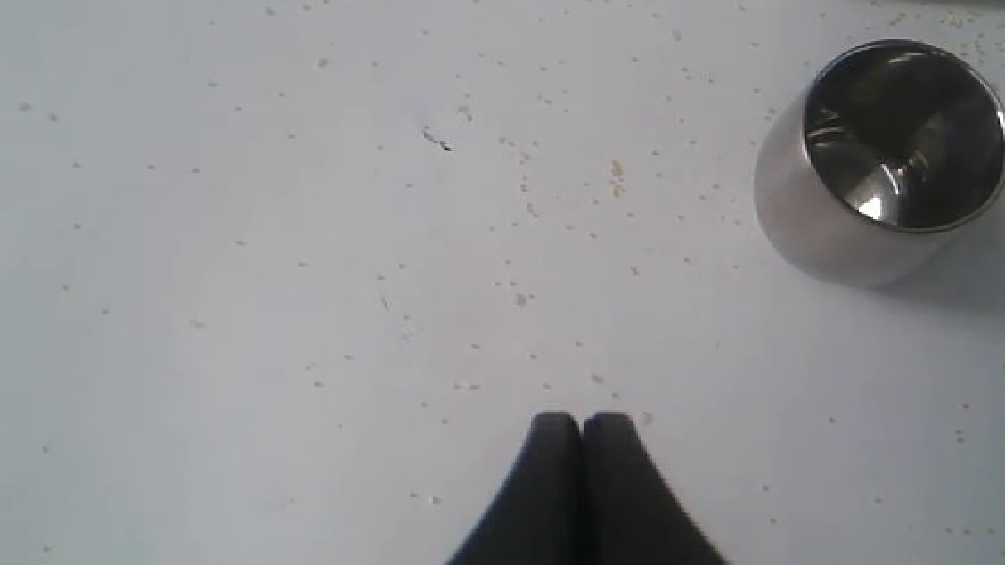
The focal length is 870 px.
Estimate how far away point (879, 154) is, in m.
0.336
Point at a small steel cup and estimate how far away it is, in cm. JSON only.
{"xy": [888, 154], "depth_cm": 33.3}
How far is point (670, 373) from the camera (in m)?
0.324
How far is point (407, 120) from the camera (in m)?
0.353
